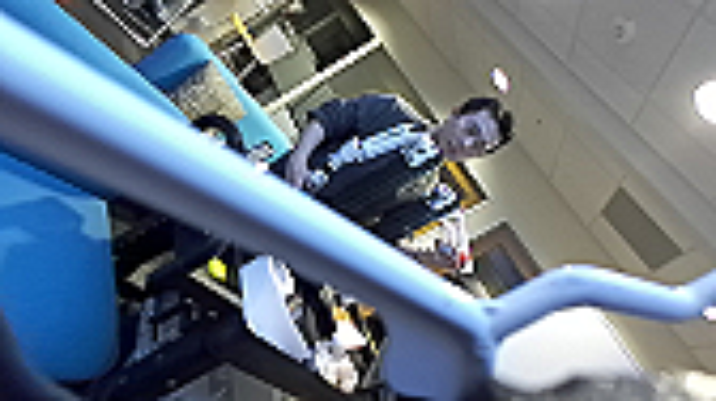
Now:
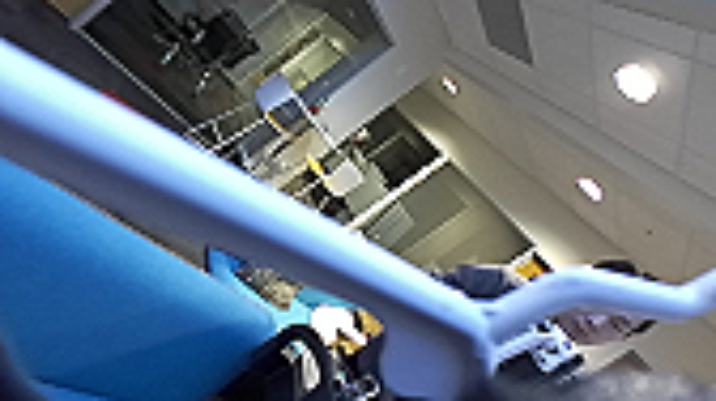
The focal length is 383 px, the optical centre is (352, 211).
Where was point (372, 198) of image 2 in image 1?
[301, 78]
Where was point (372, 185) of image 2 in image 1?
[304, 64]
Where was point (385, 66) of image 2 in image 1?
out of view
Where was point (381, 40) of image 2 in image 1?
out of view
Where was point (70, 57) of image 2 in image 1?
out of view
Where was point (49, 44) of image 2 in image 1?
out of view
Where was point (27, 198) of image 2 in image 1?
out of view
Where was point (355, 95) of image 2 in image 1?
out of view
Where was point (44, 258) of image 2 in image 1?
out of view
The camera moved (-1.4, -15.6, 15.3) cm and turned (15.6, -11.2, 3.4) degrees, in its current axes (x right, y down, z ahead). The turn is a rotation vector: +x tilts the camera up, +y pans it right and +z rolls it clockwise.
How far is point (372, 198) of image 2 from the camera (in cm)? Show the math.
In image 1: (301, 78)
Lens distortion: small
Without the rotation = (301, 78) rotated by (-15.6, 11.2, -3.4) degrees = (373, 189)
Parallax in y = 189 - 198 = -9 px, too small to triangulate
Estimated depth: about 479.6 cm
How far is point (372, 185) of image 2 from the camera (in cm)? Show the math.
In image 1: (304, 64)
Lens distortion: small
Without the rotation = (304, 64) rotated by (-15.6, 11.2, -3.4) degrees = (375, 176)
Parallax in y = 176 - 185 = -9 px, too small to triangulate
Estimated depth: about 478.3 cm
